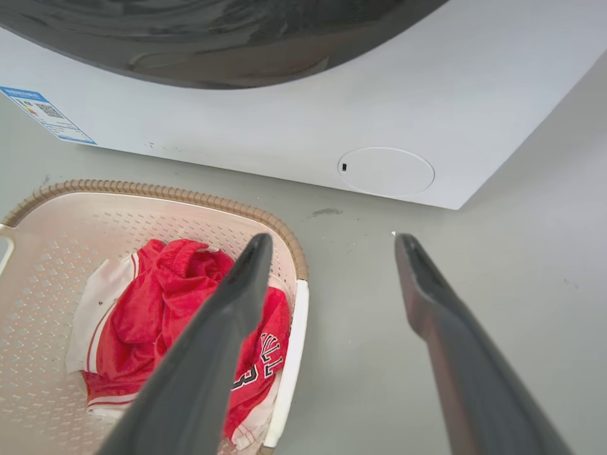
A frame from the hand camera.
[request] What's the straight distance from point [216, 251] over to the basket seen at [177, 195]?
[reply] 9.7 centimetres.
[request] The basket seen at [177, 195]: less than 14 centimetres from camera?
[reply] No.
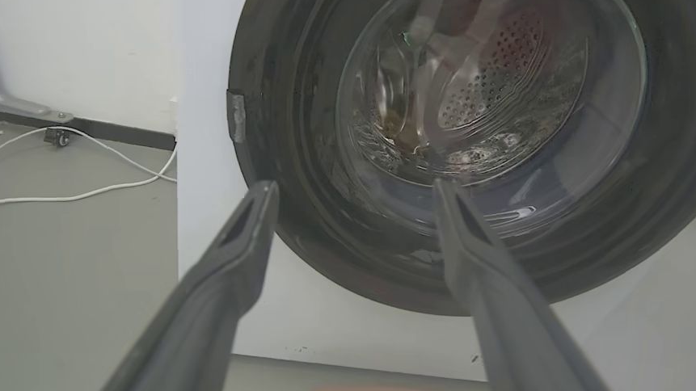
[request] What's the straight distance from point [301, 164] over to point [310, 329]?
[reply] 29.9 centimetres.
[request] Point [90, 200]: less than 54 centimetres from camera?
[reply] No.
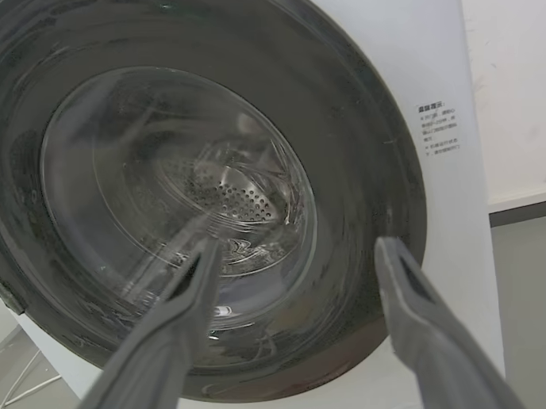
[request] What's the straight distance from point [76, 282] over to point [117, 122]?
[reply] 19.9 centimetres.
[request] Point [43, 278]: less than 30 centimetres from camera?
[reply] No.
